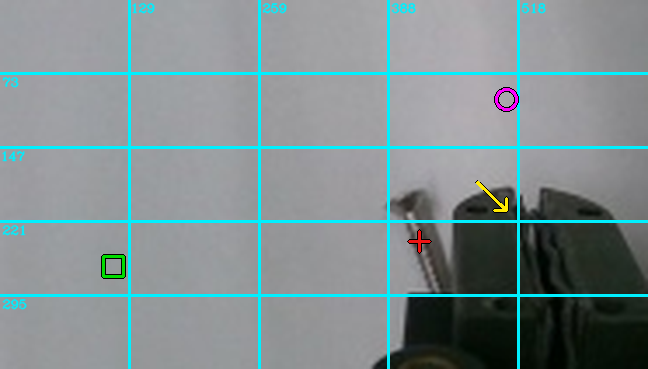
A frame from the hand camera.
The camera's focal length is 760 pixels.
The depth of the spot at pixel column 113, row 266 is 0.14 meters.
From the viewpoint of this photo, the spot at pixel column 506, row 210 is 0.11 meters away.
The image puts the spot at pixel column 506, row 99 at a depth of 0.13 meters.
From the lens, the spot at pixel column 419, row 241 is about 0.12 meters away.
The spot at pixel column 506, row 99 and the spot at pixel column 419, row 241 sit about 0.03 meters from each other.
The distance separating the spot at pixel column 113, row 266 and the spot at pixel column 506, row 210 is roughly 0.07 meters.
